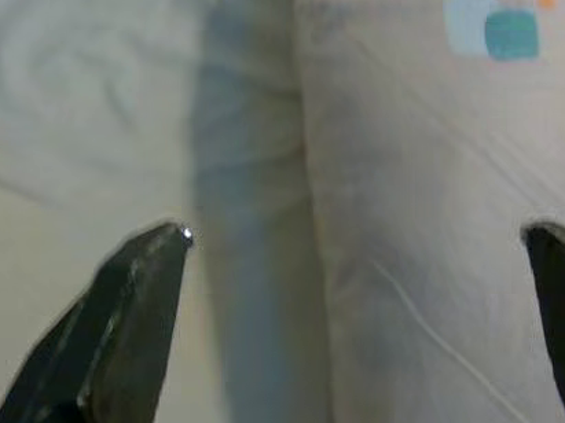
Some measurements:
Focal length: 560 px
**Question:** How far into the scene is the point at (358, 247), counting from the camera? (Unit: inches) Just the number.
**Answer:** 8.8

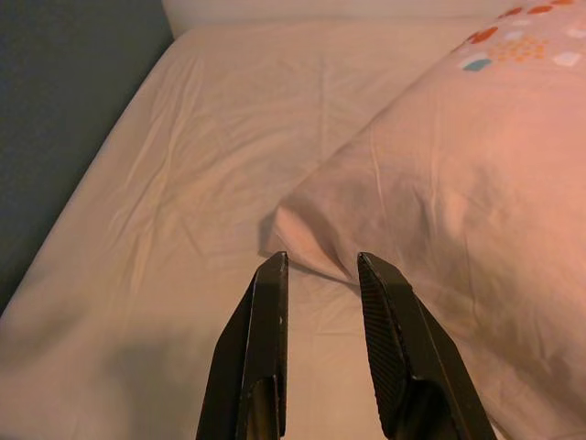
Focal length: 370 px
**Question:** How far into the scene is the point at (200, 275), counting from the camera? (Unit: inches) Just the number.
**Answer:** 18.8

